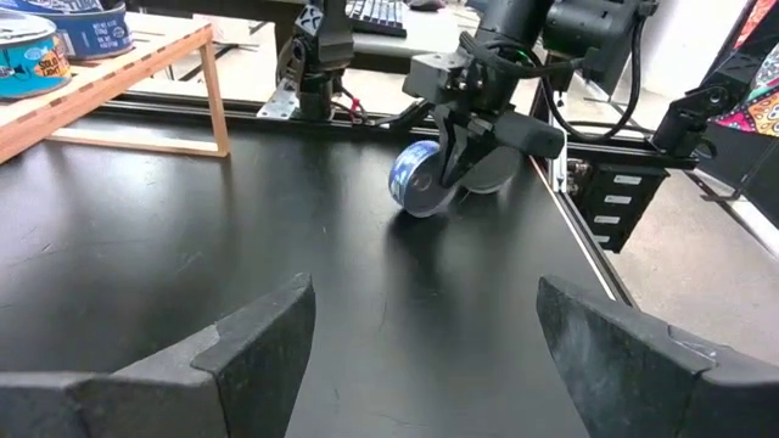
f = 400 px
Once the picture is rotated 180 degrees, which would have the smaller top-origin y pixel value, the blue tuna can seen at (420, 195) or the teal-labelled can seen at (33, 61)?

the blue tuna can

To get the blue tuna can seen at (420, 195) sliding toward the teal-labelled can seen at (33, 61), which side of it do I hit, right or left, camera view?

right

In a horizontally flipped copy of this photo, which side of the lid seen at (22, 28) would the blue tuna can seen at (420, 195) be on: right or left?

left

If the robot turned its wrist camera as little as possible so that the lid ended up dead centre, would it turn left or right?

left

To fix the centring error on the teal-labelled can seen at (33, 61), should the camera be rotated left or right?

left

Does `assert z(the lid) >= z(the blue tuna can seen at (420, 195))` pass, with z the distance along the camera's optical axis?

no

